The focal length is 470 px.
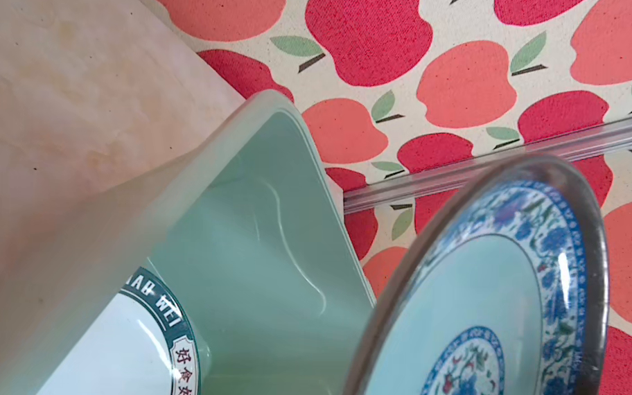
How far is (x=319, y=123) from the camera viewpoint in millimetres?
764

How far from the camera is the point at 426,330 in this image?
117 millimetres

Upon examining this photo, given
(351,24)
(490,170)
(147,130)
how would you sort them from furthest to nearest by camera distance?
(351,24)
(147,130)
(490,170)

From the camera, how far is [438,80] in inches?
27.26

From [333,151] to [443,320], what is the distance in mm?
722

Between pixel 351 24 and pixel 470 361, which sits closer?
pixel 470 361

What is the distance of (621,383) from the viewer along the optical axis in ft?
2.183

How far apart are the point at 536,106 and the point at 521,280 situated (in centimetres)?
67.9

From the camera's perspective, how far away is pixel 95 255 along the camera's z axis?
17.6cm

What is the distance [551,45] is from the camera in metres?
0.647

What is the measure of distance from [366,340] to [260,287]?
351mm

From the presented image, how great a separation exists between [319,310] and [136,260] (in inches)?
10.36

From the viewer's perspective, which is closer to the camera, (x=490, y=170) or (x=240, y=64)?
(x=490, y=170)

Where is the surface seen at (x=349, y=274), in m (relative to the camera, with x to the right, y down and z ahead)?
(0.028, 0.064, 0.399)

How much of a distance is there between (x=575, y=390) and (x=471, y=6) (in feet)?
1.648

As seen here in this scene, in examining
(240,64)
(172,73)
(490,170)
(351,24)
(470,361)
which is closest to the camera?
(490,170)

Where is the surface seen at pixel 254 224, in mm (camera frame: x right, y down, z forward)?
(-53, 23, 393)

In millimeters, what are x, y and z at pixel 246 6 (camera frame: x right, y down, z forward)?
(-79, -195, 557)

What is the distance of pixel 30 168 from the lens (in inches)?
14.08

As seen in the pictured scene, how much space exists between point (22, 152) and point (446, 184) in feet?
2.335

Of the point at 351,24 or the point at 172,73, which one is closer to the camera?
the point at 172,73

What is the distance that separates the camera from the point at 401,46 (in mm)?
632

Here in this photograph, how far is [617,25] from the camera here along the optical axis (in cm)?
62.1
